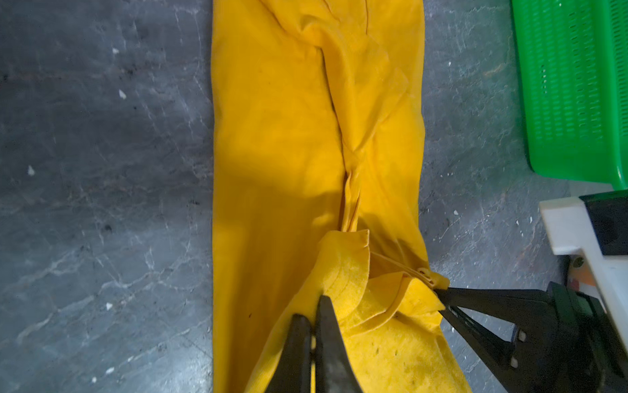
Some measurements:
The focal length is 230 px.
What is the distance between the camera and the surface at (282,33) in centimeters? Format: JSON

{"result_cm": 16.7}

depth of the surface at (581,168) relative to the surface at (68,310), how much more
In centimeters, please. Format: JSON

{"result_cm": 19.2}

Checking: how far is the surface at (375,141) from my camera right now in centimeters? Format: JSON

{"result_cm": 19.8}

Range to the surface at (241,258) in centimeters? Format: JSON

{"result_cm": 15.7}

What distance separates the surface at (186,129) from the surface at (539,59) in centimeters? Format: JSON

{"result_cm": 47.5}

which one closer to camera, the surface at (186,129) or the surface at (539,59)? Format: JSON

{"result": "surface at (186,129)"}

Give me the direct distance from the surface at (241,258) to the surface at (282,33). In centimeters, please. Format: JSON

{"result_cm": 15.8}

